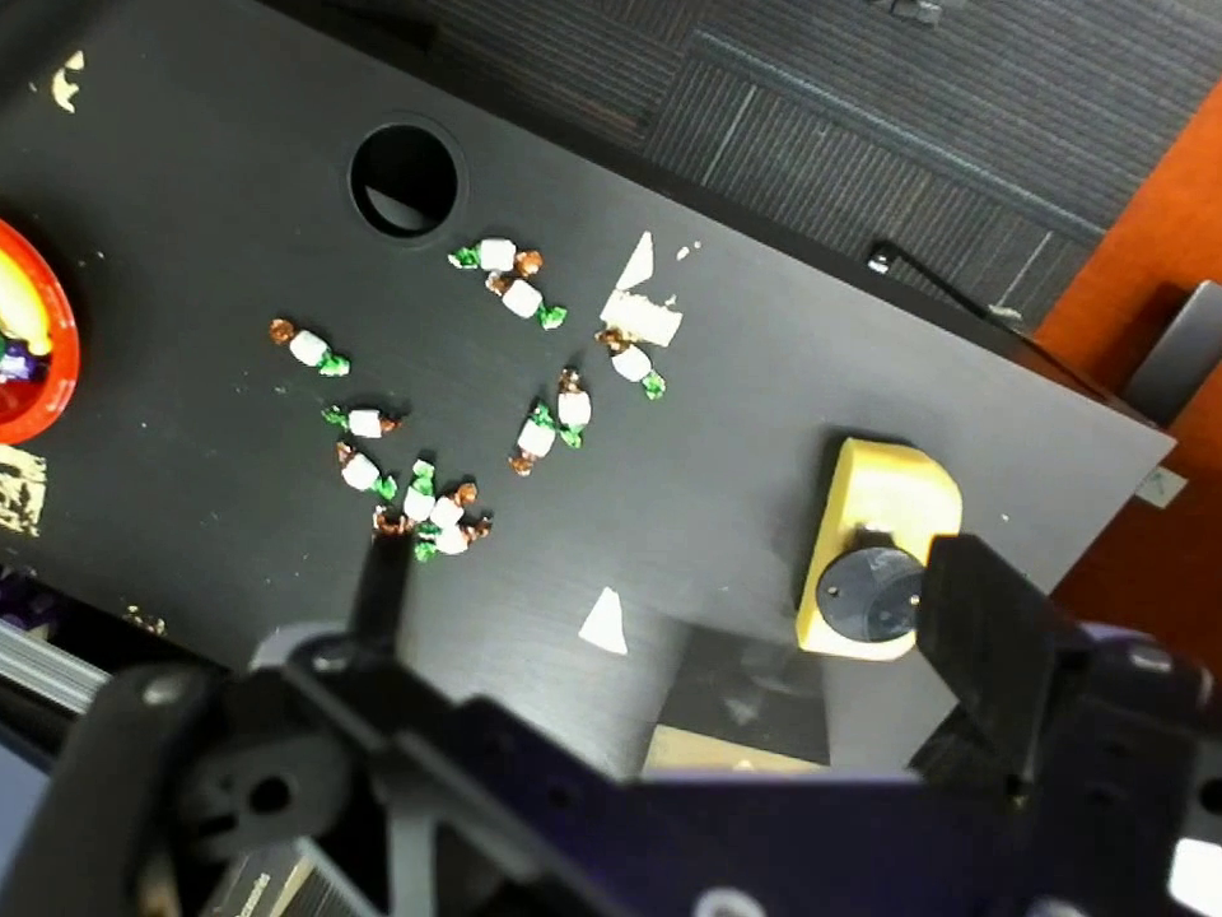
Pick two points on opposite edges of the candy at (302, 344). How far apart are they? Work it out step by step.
True size ≈ 6.3 cm
Endpoints: (271, 321), (344, 375)
Size in the image = √((344 − 271)² + (375 − 321)²) = 91 px
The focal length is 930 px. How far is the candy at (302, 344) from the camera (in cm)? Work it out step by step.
Depth = focal length × true size / size in the image = 930 × 6.3 / 91 = 64.4 cm
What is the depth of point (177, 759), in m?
0.096
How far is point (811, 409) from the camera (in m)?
0.638
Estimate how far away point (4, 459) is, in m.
0.740
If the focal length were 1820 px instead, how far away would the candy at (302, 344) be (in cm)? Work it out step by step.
Depth = focal length × true size / size in the image = 1820 × 6.3 / 91 = 126.0 cm
